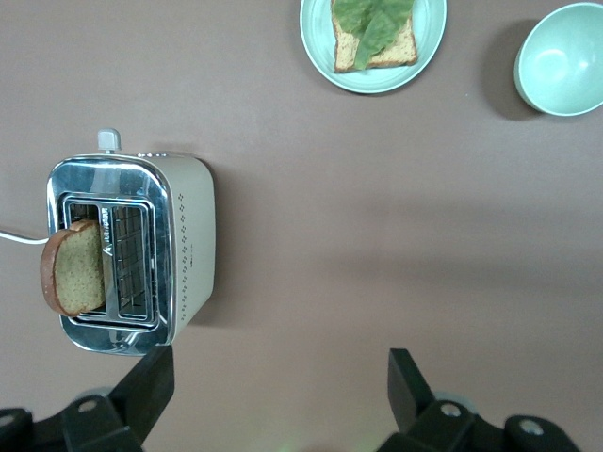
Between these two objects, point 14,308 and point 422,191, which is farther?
point 14,308

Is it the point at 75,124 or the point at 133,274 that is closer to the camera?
the point at 133,274

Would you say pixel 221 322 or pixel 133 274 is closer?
pixel 133 274

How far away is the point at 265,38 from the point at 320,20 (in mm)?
85

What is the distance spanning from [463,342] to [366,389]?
0.606ft

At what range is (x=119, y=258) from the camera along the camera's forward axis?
0.439 metres

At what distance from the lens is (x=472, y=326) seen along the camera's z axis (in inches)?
23.76

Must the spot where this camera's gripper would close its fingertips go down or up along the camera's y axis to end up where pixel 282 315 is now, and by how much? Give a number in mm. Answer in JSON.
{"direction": "down", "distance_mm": 85}

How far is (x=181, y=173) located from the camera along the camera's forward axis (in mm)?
469

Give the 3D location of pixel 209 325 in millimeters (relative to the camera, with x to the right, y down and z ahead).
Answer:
(-166, 167, 638)

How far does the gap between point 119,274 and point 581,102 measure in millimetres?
647

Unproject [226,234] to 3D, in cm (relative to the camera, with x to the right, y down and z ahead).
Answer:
(-12.8, 0.8, 60.1)

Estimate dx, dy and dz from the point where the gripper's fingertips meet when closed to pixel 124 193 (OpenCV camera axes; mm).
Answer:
(-194, -104, 248)

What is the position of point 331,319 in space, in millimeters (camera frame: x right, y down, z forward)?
(45, 152, 620)

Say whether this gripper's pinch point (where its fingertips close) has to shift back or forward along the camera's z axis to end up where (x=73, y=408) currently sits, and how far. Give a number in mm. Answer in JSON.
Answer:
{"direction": "back", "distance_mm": 60}

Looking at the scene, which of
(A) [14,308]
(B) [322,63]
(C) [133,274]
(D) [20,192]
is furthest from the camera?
(A) [14,308]

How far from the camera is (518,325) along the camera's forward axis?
0.597 metres

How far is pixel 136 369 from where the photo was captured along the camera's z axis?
12.8 centimetres

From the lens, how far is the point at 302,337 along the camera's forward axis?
0.631 meters

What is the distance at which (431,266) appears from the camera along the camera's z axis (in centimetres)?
58.7

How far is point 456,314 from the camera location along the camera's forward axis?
0.601 meters

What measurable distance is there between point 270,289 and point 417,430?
1.737ft

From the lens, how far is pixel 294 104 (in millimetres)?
551

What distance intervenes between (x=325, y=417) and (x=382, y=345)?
0.177 metres

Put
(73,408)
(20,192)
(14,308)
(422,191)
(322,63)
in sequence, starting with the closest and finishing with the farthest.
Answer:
(73,408) < (322,63) < (422,191) < (20,192) < (14,308)

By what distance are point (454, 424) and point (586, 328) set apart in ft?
2.149

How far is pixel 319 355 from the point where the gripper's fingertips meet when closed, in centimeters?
49.8
